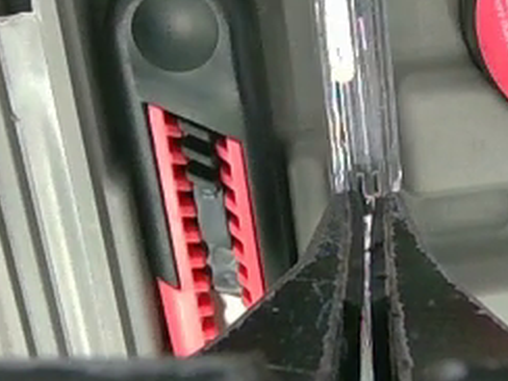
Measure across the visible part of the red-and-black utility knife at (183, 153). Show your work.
True span ≈ 2.4 cm
Opposite edges: (134, 163), (274, 137)
Span in the image = √((274 - 134)² + (163 - 137)²) = 142 px
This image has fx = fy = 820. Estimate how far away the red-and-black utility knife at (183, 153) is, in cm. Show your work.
Depth = focal length × true span / span in the image = 820 × 2.4 / 142 = 13.9 cm
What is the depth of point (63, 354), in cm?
14.5
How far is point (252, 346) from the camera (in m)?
0.082
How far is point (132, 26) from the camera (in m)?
0.133
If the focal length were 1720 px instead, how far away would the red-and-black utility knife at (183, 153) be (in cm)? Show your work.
Depth = focal length × true span / span in the image = 1720 × 2.4 / 142 = 29.1 cm
